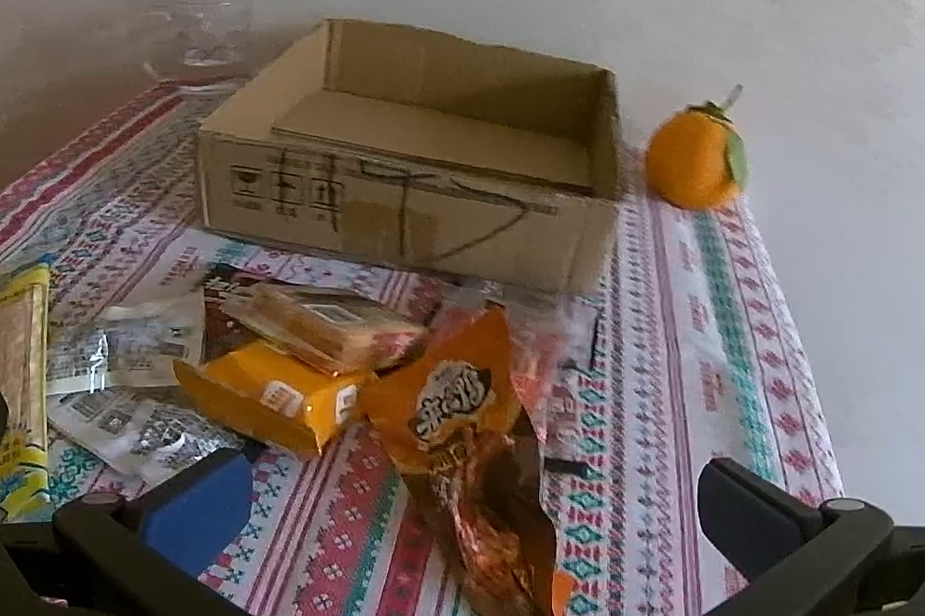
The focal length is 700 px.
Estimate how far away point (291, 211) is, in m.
0.39
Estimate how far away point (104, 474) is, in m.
0.26
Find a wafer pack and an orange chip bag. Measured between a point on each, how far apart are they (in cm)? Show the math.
Wafer pack: at (324, 326), depth ~ 28.6 cm
Orange chip bag: at (455, 396), depth ~ 29.3 cm
Offset in the image plane ~ 6.2 cm
Depth offset = 29.3 - 28.6 = 0.7 cm
Distance = sqrt(offset in the image plane**2 + depth offset**2) = sqrt(6.2**2 + 0.7**2) = 6.2 cm
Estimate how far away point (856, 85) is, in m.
0.56
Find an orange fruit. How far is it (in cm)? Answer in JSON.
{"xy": [697, 158], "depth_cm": 52.3}
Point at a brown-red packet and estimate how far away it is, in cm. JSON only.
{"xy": [492, 517], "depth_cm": 26.2}
